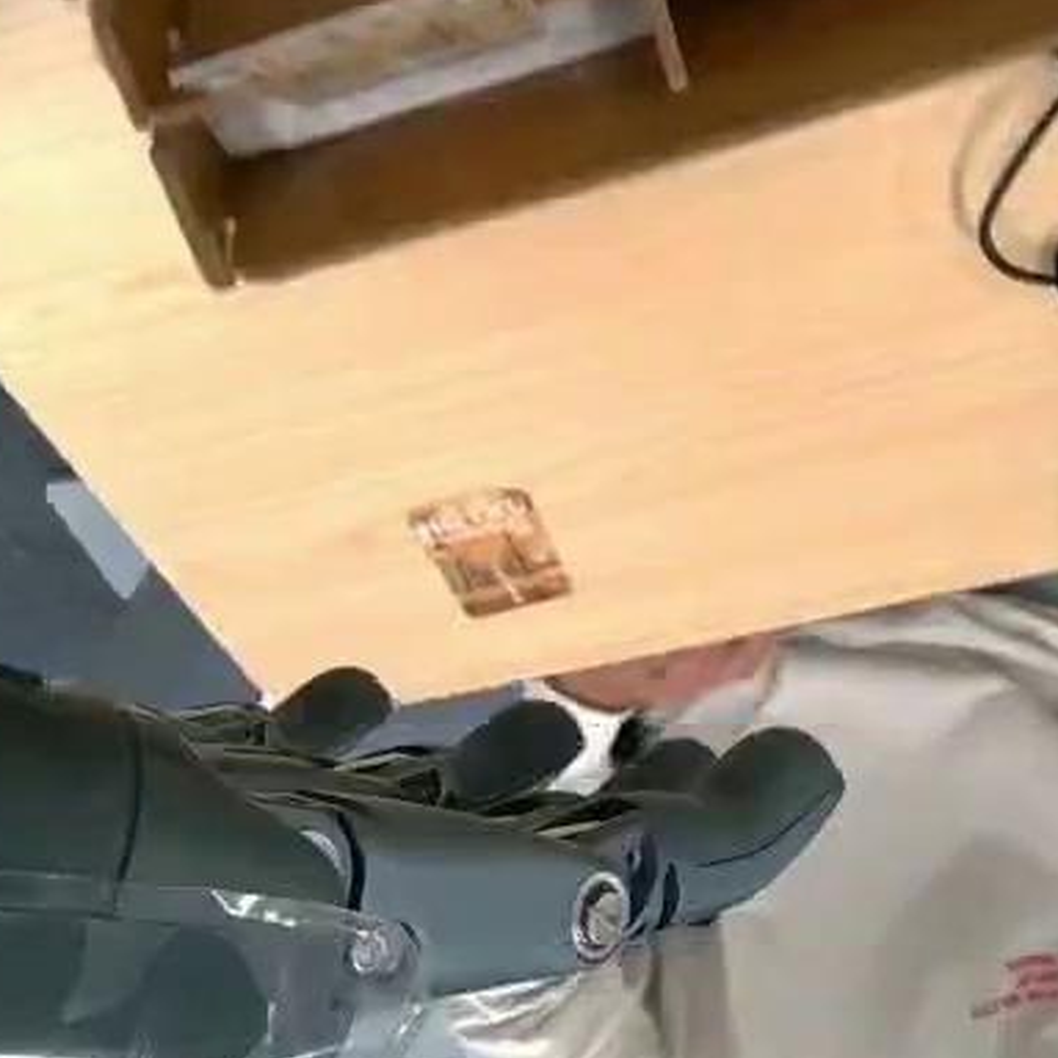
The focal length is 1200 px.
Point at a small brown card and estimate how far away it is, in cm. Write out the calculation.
Pixel: (484, 551)
Endpoints: (442, 574), (544, 525)
Apparent size = sqrt((544 - 442)^2 + (574 - 525)^2) = 113 px
True size: about 5.5 cm
Distance from the camera = focal length * true size / apparent size = 1200 * 5.5 / 113 = 58.4 cm
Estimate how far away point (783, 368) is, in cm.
46.4
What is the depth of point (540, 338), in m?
0.444
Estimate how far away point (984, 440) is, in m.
0.507
